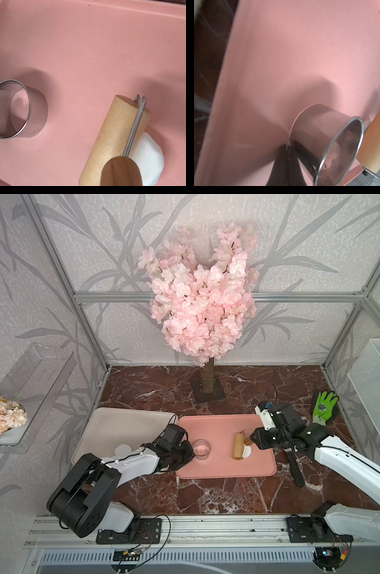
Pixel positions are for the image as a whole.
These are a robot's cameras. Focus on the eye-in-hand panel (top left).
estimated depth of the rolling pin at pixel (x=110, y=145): 17.9 centimetres
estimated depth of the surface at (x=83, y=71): 26.3 centimetres
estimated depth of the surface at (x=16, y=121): 29.8 centimetres
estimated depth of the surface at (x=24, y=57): 30.9 centimetres
